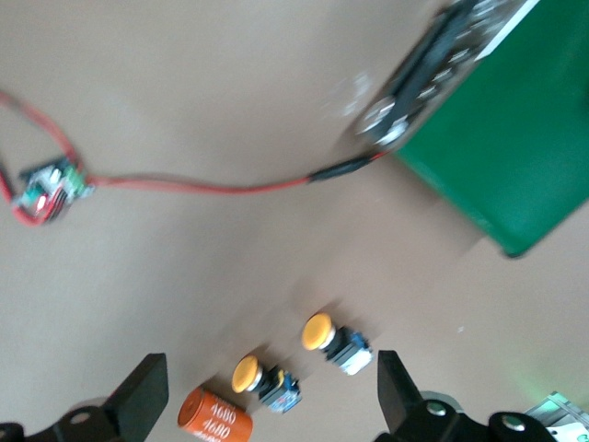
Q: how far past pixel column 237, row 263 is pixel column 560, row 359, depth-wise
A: The gap is 10.4 cm.
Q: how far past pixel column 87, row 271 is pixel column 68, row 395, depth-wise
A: The gap is 7.0 cm.
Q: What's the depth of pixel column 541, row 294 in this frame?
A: I'd say 41.0 cm.
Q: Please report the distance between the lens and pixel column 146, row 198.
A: Close to 31.9 cm.
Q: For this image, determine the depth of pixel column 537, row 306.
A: Maybe 41.8 cm.
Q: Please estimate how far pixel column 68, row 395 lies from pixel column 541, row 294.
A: About 56.6 cm apart.
